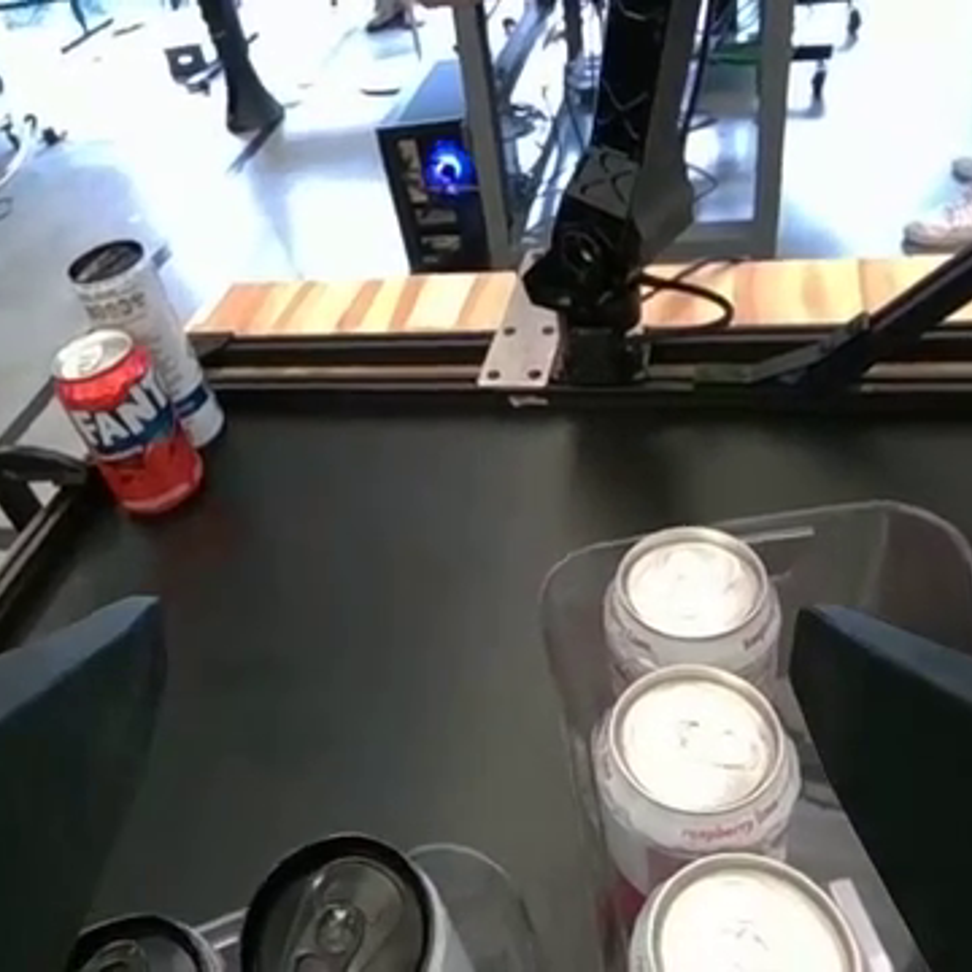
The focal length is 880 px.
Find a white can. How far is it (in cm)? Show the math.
Pixel: (114, 279)
Edges: (100, 247), (189, 435)
Apparent size = sqrt((189 - 100)^2 + (435 - 247)^2) = 208 px
True size ≈ 14.5 cm
Distance from the camera = focal length * true size / apparent size = 880 * 14.5 / 208 = 61.3 cm
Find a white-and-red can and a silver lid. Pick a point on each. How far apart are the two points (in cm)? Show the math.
White-and-red can: at (697, 770), depth ≈ 27.9 cm
Silver lid: at (692, 576), depth ≈ 34.0 cm
Offset across the image ≈ 6.0 cm
Depth offset = 34.0 - 27.9 = 6.1 cm
Straight-line distance = sqrt(offset across the image^2 + depth offset^2) = sqrt(6.0^2 + 6.1^2) = 8.6 cm
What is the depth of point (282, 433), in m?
0.702
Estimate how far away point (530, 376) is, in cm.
65.0
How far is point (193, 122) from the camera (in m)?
3.958
